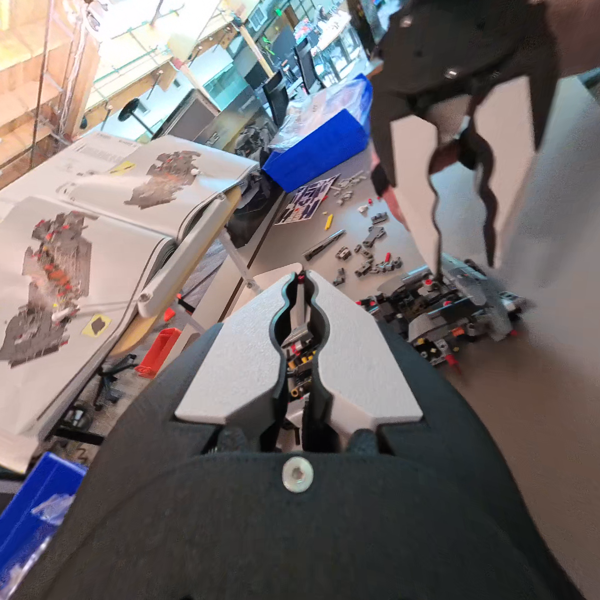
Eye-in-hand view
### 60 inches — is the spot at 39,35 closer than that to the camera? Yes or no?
No

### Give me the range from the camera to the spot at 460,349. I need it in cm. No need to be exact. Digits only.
22

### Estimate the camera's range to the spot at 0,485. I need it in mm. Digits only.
433

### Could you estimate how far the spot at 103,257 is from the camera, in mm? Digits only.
296

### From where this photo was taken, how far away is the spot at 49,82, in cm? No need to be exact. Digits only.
432

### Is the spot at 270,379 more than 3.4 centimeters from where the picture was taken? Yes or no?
Yes

